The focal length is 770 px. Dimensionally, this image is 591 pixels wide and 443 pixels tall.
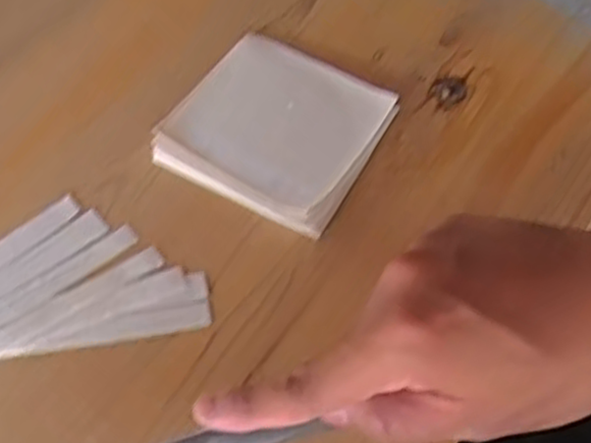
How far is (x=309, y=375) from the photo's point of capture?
29.5 centimetres

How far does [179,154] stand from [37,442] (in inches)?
6.47

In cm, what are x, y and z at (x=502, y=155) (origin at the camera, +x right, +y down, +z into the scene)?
(11.9, -3.8, 44.6)

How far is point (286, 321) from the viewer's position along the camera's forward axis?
38.6cm

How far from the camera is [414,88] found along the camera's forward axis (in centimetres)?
46.3

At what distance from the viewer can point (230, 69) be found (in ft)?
1.488

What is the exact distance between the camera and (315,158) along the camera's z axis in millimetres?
422

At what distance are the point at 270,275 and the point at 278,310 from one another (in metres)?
0.019

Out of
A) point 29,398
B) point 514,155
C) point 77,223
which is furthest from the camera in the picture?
point 514,155

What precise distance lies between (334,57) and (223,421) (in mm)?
256

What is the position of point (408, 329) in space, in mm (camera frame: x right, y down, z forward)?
(41, 39, 280)

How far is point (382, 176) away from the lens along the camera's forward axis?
431 millimetres

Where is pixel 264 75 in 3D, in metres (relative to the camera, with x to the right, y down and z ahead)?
(-0.018, -0.086, 0.455)

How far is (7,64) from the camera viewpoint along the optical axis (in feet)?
1.488

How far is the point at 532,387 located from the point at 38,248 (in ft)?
0.813

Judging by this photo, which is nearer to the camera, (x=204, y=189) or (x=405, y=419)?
(x=405, y=419)

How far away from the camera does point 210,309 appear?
385mm

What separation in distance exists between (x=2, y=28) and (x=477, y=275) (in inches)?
13.10

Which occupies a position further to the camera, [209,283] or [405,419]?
[209,283]

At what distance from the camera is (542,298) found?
0.282 meters

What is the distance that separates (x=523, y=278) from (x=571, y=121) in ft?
0.661

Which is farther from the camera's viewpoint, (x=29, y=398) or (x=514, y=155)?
(x=514, y=155)

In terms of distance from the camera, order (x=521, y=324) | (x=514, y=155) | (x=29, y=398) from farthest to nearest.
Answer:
(x=514, y=155)
(x=29, y=398)
(x=521, y=324)
